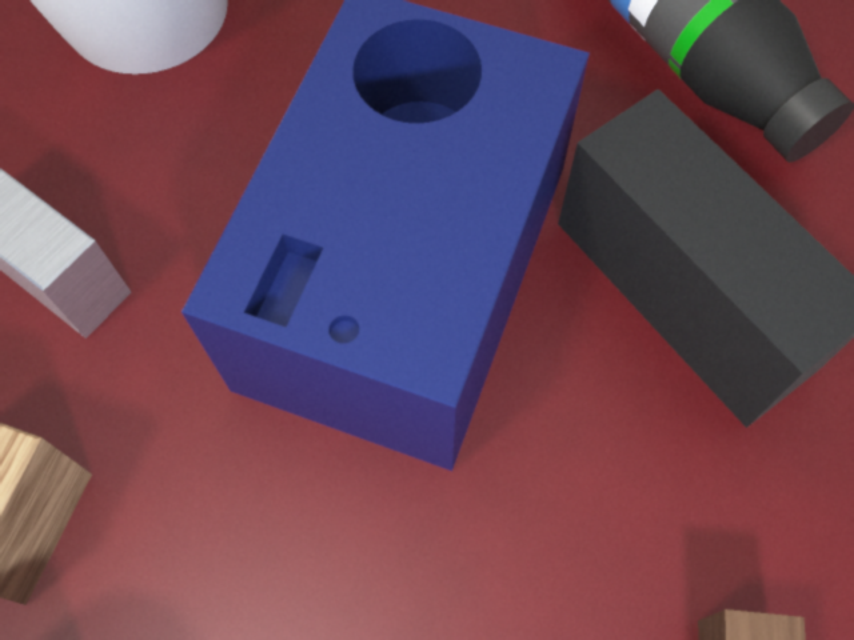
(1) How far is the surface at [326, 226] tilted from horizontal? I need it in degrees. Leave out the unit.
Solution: 0
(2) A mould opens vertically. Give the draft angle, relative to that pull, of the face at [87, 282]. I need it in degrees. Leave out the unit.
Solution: 0
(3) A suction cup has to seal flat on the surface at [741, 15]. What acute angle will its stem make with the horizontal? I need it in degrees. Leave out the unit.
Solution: 75
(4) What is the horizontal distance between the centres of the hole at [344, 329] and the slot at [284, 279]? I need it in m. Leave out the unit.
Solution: 0.024
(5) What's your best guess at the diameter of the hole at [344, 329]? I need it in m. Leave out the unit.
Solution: 0.009
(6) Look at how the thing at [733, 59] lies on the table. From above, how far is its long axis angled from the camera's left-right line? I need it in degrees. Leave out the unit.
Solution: 57
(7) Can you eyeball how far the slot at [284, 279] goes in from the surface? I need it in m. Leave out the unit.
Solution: 0.011
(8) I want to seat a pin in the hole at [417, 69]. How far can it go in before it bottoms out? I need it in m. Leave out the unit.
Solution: 0.044
